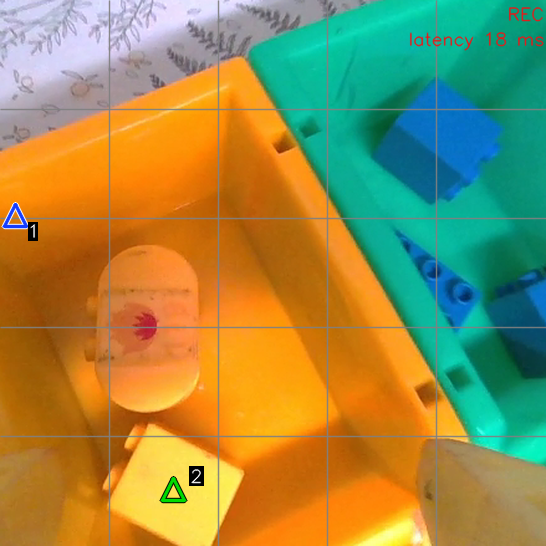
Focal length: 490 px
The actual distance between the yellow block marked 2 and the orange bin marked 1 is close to 10.9 centimeters.
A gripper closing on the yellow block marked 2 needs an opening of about 3.8 centimeters.
